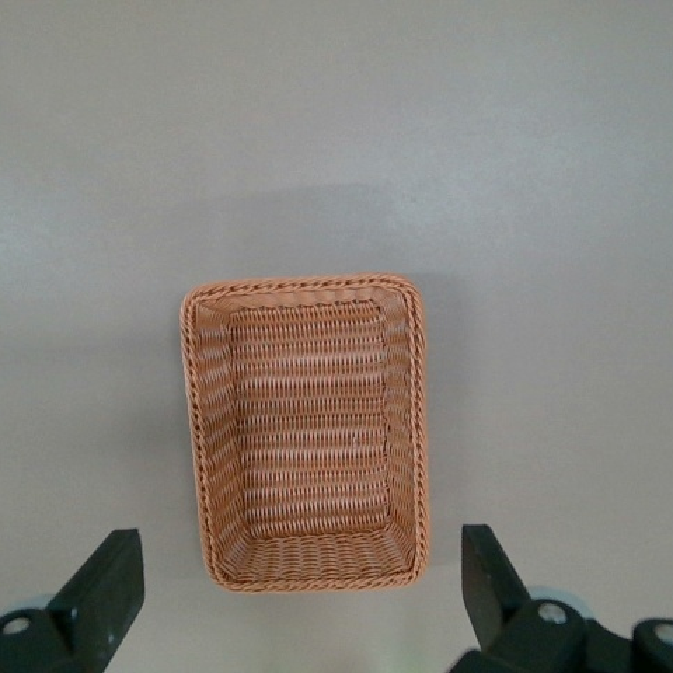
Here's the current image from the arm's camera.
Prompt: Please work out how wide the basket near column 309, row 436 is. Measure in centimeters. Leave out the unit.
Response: 24

